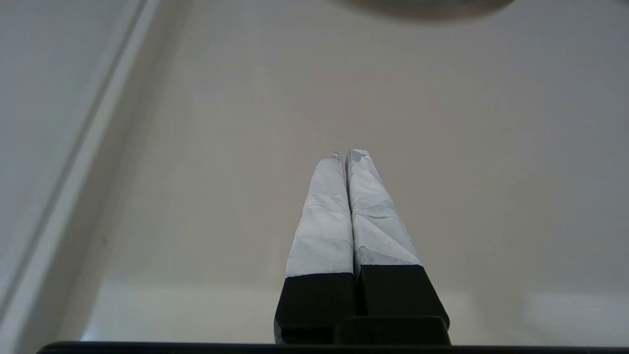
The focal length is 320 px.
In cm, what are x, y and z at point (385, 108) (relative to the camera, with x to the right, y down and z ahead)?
(6.3, -6.5, 28.3)

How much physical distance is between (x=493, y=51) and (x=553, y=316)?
24.6 cm

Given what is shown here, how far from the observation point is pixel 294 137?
267mm

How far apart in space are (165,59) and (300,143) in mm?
166

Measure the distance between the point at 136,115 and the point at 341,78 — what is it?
0.604ft

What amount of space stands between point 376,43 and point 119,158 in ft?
0.853

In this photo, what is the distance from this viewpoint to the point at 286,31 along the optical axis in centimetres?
33.2

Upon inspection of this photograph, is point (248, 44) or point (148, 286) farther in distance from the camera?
point (248, 44)

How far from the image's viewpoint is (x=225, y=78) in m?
0.297

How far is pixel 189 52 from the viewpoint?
0.315 m

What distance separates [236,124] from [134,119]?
0.087 m

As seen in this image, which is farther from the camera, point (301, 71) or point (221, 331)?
point (301, 71)

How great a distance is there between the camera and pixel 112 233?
8.84 inches

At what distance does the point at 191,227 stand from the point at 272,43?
203 millimetres

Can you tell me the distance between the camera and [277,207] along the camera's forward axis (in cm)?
23.9

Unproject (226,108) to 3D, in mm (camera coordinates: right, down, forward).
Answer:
(-78, -64, 281)

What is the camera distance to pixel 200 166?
25.4 cm

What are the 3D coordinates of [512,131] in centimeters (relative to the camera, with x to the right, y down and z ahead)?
(16.9, -4.3, 27.2)

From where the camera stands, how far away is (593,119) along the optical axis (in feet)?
0.908

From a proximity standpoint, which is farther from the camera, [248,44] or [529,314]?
[248,44]

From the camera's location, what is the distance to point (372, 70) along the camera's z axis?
1.000 feet
